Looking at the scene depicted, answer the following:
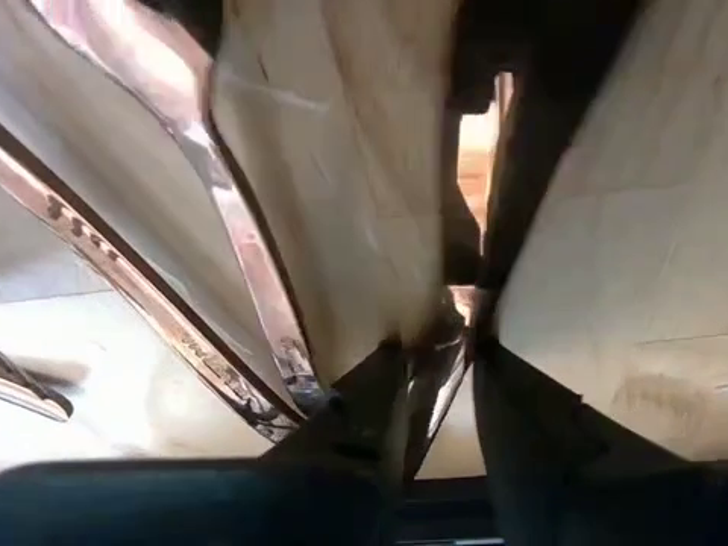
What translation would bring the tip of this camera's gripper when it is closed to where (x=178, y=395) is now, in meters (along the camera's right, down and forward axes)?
(-0.064, 0.009, 0.013)

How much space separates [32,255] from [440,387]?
0.082 metres

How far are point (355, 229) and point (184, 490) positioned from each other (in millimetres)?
51

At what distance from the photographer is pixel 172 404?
0.409 feet

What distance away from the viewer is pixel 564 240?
0.072 metres

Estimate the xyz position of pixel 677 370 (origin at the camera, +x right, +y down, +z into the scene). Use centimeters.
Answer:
(6.3, 2.0, 9.2)

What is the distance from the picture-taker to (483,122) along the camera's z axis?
0.212 ft

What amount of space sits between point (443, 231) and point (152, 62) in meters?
0.047

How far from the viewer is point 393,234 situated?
80 millimetres

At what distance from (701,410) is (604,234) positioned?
0.065 metres

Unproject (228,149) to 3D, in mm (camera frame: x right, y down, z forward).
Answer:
(-20, -18, 74)

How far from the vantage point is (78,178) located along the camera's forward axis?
81mm

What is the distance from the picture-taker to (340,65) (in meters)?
0.063

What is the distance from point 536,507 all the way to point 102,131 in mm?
84

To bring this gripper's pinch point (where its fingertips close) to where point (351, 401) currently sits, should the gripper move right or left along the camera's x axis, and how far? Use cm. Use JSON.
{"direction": "left", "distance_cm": 2.1}

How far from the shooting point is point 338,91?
0.066 meters

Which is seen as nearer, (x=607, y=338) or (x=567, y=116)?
(x=567, y=116)

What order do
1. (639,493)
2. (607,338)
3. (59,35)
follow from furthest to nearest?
1. (607,338)
2. (59,35)
3. (639,493)

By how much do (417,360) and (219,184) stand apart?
0.052 metres

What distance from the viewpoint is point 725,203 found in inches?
2.46

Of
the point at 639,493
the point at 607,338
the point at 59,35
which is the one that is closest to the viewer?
the point at 639,493

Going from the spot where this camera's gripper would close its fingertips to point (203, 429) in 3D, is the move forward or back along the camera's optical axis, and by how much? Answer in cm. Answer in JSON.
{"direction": "forward", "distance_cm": 2.4}

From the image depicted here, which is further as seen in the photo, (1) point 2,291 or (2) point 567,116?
(1) point 2,291

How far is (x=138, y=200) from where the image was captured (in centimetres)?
8.3

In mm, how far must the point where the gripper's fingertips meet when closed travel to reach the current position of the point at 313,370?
30

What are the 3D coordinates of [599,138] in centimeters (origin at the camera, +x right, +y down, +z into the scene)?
(3.0, -1.7, 6.0)
